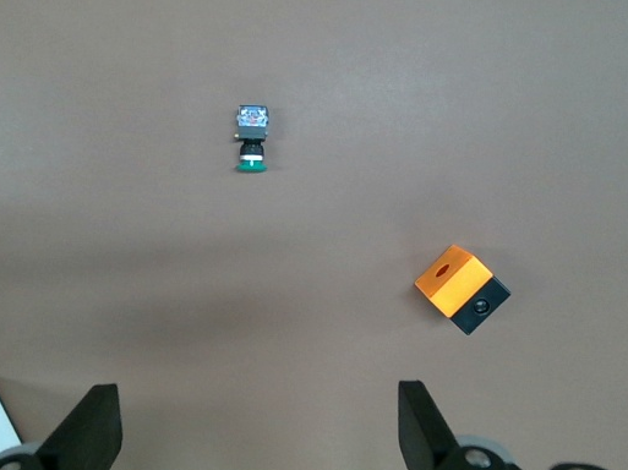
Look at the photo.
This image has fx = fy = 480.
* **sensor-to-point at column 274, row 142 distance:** 59 cm.
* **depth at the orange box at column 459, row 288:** 55 cm.
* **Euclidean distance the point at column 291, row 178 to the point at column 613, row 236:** 42 cm.
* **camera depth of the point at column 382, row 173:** 60 cm.
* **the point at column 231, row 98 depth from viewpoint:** 58 cm.
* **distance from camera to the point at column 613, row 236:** 62 cm.
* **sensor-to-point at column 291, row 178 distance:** 60 cm.
